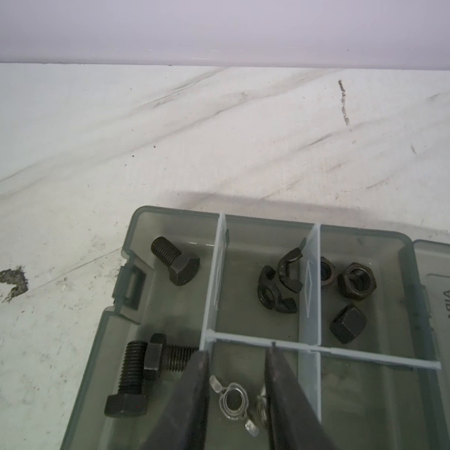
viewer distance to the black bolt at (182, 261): 7.5 inches
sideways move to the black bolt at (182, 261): 1.4 inches left
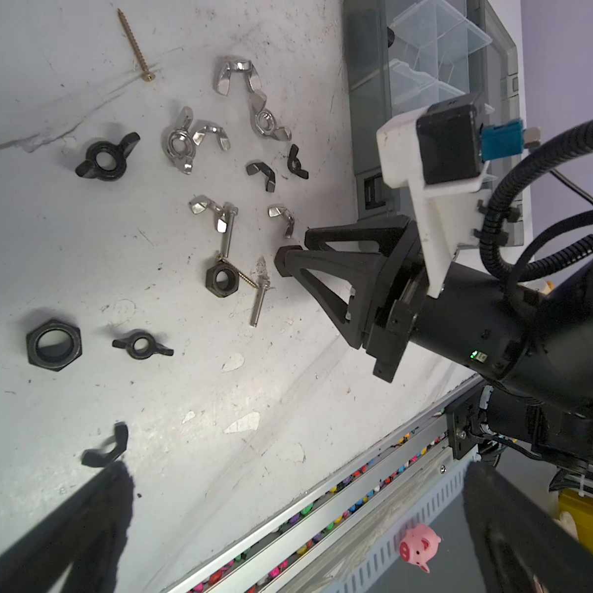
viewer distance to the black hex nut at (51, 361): 7.0 inches
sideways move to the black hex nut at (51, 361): 5.2 inches left
